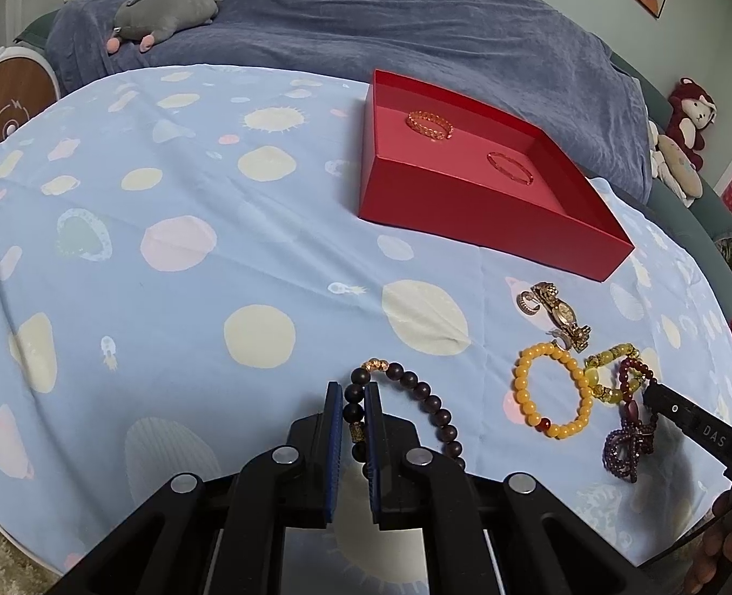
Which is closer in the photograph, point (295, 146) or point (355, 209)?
point (355, 209)

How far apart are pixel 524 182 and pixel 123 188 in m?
0.389

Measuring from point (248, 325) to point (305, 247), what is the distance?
61 mm

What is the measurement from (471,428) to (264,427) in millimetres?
95

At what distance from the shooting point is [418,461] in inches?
2.95

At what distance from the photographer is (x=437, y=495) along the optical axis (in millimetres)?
62

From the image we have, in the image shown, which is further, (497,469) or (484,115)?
(484,115)

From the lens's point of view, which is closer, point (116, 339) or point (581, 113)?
point (116, 339)

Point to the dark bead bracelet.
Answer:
(409, 408)

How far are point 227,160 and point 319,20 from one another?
1.108 m

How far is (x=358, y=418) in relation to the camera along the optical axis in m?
0.119

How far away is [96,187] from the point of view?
0.182m

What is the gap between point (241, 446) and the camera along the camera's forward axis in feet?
0.384

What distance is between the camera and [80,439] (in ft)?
0.305

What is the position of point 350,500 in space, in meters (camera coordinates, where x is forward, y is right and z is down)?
(0.115, -0.006, 0.080)

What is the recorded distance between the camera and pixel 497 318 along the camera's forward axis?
195mm

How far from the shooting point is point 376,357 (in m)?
0.158

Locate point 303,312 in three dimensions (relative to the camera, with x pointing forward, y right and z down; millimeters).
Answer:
(163, -31, 7)
